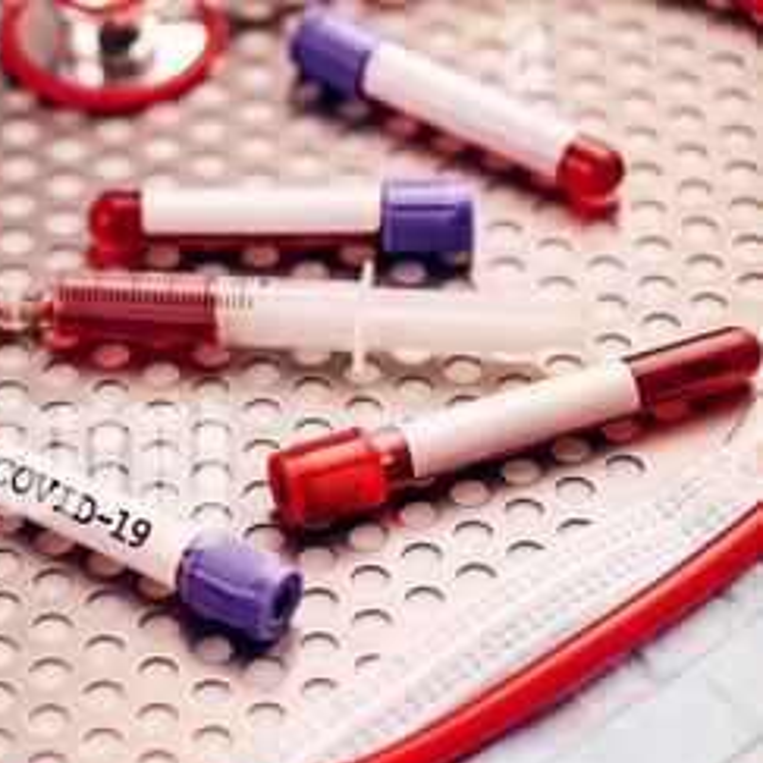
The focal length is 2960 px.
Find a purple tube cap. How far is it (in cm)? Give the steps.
Location: (240, 585)
Edge pixels: (186, 560), (293, 613)
Size in pixels = sqrt((293 - 186)**2 + (613 - 560)**2) = 119 px
Physical size ~ 2.3 cm
Depth = focal length * physical size / size in pixels = 2960 * 2.3 / 119 = 57.2 cm
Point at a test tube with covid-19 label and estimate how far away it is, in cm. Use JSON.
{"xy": [130, 535], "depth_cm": 58.0}
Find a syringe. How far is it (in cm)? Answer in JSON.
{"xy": [221, 315], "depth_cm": 62.3}
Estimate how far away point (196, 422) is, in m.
0.615
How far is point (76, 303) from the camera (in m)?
0.628
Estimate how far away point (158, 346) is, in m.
0.632
